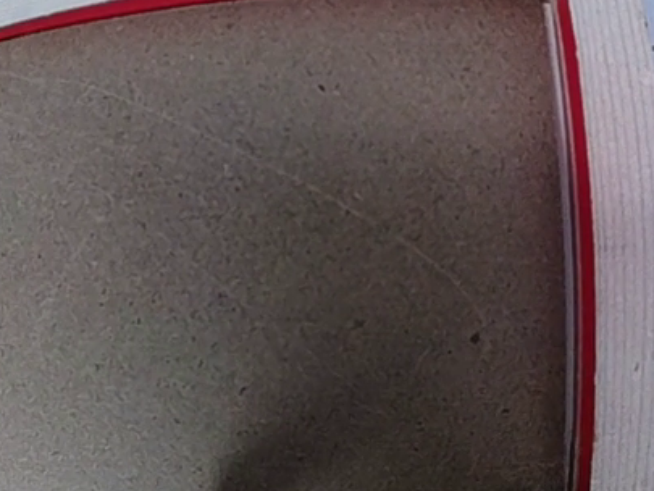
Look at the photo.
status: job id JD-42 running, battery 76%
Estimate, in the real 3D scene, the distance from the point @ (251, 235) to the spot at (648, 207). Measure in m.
0.071
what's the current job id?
the job id is JD-42.
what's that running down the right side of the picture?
it's a red strip or edging next to a whitish, ridged surface.
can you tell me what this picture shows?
it's a close-up of a speckled grey-brown surface with a thin pale curved line across it, red edging along the top left and right, and a dark shadow near the bottom.
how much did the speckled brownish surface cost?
can't tell that from the photo.
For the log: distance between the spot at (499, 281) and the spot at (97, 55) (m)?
0.091
